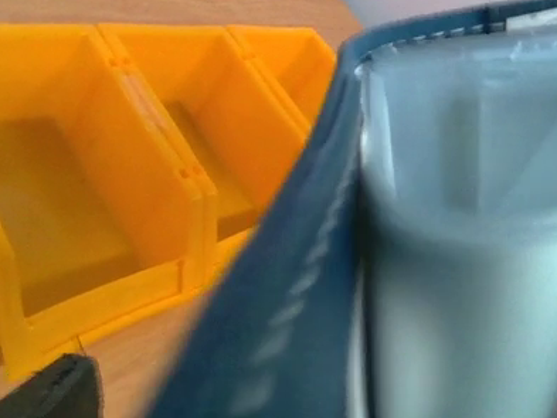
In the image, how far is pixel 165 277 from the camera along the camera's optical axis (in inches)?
12.37

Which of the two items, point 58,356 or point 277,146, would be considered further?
point 277,146

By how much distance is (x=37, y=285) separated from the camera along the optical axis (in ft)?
1.02

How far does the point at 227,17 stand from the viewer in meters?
0.60

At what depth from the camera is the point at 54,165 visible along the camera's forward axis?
363mm

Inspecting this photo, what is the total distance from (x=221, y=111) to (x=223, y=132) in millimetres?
17

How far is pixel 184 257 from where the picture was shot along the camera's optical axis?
32.1 cm

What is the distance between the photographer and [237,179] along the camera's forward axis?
45.2 centimetres

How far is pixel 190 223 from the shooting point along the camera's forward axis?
314mm

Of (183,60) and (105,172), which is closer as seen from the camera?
(105,172)

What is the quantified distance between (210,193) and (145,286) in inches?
2.50

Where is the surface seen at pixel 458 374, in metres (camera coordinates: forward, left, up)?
(0.059, -0.019, -0.017)

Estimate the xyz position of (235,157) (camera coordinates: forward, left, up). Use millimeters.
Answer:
(449, 35, 42)

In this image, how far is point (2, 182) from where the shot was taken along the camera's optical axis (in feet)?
1.09

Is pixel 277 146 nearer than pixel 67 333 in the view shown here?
No

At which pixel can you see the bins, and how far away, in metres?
(74, 194), 0.359 metres

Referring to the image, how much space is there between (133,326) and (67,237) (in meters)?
0.07
